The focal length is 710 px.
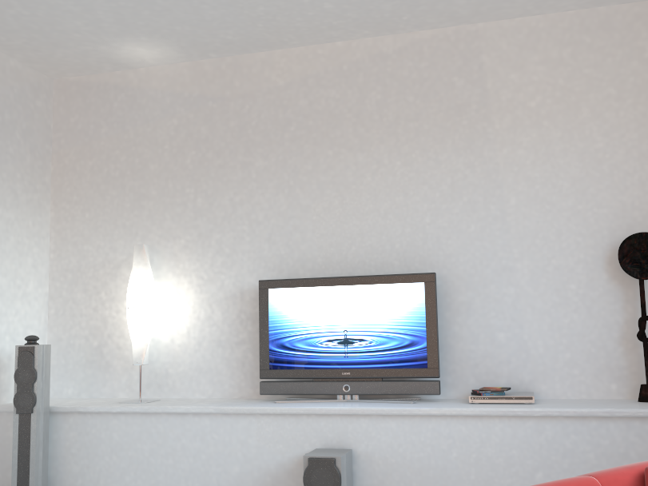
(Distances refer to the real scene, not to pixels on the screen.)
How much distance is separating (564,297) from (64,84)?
4687mm

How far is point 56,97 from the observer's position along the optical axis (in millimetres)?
6475

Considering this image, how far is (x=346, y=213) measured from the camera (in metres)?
5.59

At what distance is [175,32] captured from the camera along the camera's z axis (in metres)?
5.55

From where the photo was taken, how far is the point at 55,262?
627 centimetres

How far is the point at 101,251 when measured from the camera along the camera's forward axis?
616 cm

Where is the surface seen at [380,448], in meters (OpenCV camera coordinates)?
(0.38, 1.37, 4.70)

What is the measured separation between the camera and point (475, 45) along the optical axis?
17.9 feet

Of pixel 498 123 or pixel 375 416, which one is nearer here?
pixel 375 416

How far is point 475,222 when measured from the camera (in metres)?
5.30

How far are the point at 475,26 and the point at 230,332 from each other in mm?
3089

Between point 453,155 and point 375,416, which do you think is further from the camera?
point 453,155

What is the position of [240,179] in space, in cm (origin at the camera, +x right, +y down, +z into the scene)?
(-69, -52, 588)

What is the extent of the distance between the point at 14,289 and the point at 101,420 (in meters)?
1.41

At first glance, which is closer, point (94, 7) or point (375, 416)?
point (375, 416)

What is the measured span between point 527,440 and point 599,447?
1.40 ft

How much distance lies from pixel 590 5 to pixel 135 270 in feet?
13.1

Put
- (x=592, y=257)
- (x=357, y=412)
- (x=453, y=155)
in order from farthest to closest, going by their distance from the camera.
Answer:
(x=453, y=155) → (x=592, y=257) → (x=357, y=412)

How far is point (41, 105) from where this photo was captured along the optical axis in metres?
6.32

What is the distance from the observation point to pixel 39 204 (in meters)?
6.21

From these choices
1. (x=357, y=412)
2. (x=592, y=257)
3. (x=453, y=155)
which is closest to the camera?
(x=357, y=412)

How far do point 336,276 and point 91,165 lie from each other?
8.07 feet

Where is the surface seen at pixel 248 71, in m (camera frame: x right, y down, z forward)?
(-0.63, -1.44, 5.97)
